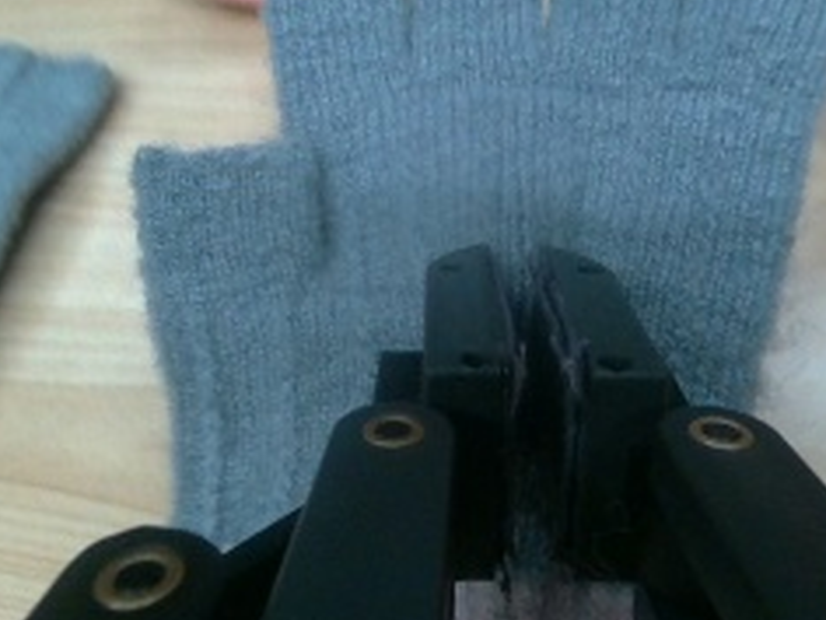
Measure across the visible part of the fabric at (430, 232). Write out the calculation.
Actual span ≈ 8.9 cm
Opposite edges: (143, 271), (799, 183)
Apparent span = √((799 − 143)² + (271 − 183)²) = 662 px
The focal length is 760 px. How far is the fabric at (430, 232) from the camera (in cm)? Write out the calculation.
Depth = focal length × actual span ÷ apparent span = 760 × 8.9 ÷ 662 = 10.2 cm
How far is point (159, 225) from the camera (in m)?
0.102
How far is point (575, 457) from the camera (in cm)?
7.4
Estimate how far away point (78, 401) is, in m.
0.155
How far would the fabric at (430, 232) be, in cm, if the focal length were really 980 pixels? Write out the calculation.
Depth = focal length × actual span ÷ apparent span = 980 × 8.9 ÷ 662 = 13.2 cm
